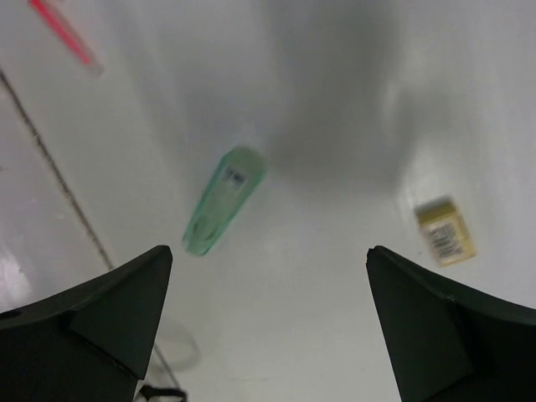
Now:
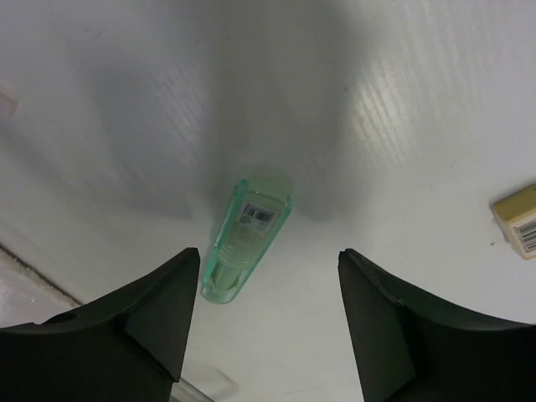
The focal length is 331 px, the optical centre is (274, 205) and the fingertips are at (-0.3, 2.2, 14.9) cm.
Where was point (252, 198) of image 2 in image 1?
[234, 163]
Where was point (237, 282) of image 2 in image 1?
[212, 236]
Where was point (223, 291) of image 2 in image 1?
[201, 242]
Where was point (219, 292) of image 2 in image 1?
[198, 243]
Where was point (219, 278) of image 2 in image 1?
[199, 228]
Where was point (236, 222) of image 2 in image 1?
[218, 180]
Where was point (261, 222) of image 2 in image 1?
[235, 182]
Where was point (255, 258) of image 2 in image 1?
[228, 215]
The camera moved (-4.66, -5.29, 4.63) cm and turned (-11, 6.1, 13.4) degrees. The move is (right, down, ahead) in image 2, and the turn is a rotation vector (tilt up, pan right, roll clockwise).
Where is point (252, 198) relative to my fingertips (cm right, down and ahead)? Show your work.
Match in image 1: (234, 163)
Lens distortion: small
Without the rotation = (234, 163) rotated by (11, -6.1, -13.4) degrees = (178, 111)
Parallax in y = 111 - 198 = -87 px
Pixels from centre = 111 - 205 = -94 px
Depth = (focal length · move down - pixels from centre · move ahead) / parallax = (331 · (-5.29) - (-94) · 4.63) / (-87) = (-1750.99 - (-435.22)) / (-87) = -1315.77 / (-87) = 15.1 cm
Right of the camera = (x - centre x) · depth / focal length = (252 - 274) · 15.1 / 331 = -1.0 cm
Down from the camera = (y - centre y) · depth / focal length = (198 - 205) · 15.1 / 331 = -0.3 cm
From the fingertips = (right, down, depth) - fingertips = (-1.0, -0.3, 15.1) - (-0.3, 2.2, 14.9) = (-0.7, -2.5, 0.2) cm
Is that point where the fingertips would close? no
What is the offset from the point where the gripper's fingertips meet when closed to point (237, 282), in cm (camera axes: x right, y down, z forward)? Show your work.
Match in image 1: (212, 236)
Lens distortion: small
Without the rotation = (212, 236) rotated by (11, -6.1, -13.4) degrees = (177, 191)
Parallax in y = 191 - 282 = -91 px
Pixels from centre = 191 - 205 = -14 px
Depth = (focal length · move down - pixels from centre · move ahead) / parallax = (331 · (-5.29) - (-14) · 4.63) / (-91) = (-1750.99 - (-64.82)) / (-91) = -1686.17 / (-91) = 18.5 cm
Right of the camera = (x - centre x) · depth / focal length = (237 - 274) · 18.5 / 331 = -2.1 cm
Down from the camera = (y - centre y) · depth / focal length = (282 - 205) · 18.5 / 331 = 4.3 cm
From the fingertips = (right, down, depth) - fingertips = (-2.1, 4.3, 18.5) - (-0.3, 2.2, 14.9) = (-1.8, 2.1, 3.6) cm
Is that point where the fingertips would close? no
